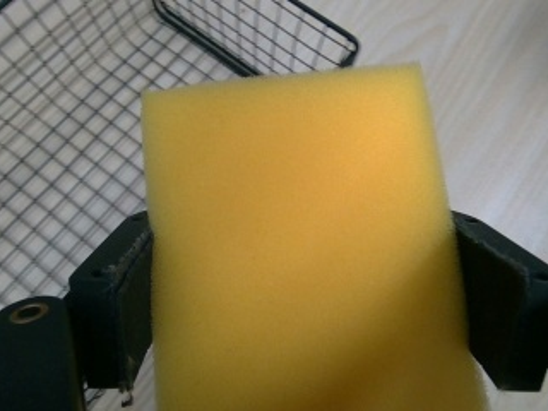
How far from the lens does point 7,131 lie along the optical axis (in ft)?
0.757

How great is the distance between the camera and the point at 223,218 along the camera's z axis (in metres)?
0.083

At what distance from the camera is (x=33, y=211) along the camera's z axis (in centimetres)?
22.0

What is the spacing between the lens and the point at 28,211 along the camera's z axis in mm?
220

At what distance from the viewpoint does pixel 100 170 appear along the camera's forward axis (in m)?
0.229

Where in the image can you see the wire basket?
(12,172)

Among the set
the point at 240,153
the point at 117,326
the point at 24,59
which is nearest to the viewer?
the point at 117,326

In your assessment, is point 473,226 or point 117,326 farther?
point 473,226

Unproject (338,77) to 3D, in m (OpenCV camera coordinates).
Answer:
(0.015, -0.031, 0.089)

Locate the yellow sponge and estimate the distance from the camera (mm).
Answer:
(300, 249), 82 mm

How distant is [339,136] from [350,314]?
40 mm

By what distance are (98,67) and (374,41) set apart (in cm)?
19.3

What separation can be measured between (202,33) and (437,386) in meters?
0.254

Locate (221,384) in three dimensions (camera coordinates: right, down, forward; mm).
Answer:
(-11, 38, 78)

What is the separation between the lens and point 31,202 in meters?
0.220

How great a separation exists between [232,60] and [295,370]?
0.224 m

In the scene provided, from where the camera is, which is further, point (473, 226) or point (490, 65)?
point (490, 65)

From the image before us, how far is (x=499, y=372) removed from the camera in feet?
0.239

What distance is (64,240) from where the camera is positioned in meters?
0.217
